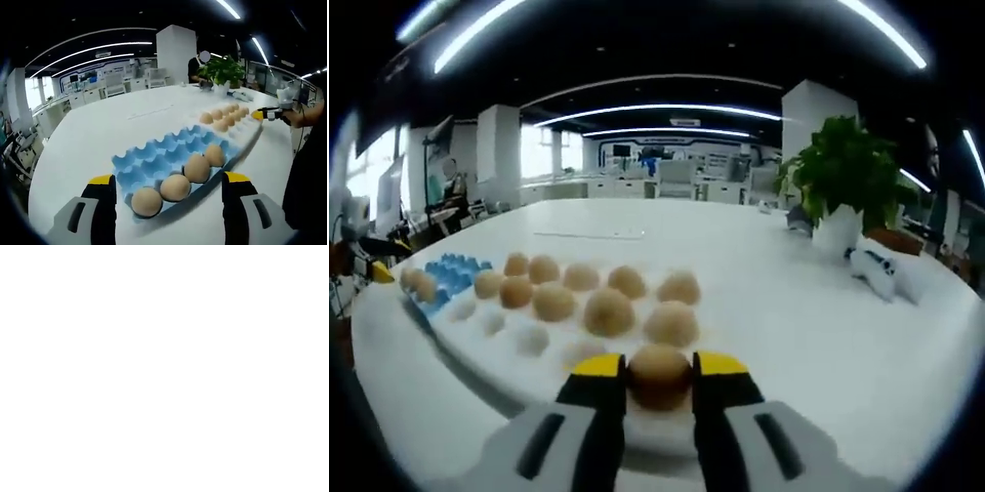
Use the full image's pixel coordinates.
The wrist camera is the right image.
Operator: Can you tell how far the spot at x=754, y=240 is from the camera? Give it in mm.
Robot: 484
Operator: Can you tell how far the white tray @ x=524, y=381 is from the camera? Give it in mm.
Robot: 106
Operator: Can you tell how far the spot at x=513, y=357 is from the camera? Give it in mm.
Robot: 122
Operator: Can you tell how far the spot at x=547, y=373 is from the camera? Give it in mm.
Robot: 116
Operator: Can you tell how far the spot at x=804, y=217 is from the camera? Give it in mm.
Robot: 540
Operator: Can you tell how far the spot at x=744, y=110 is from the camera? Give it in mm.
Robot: 3852
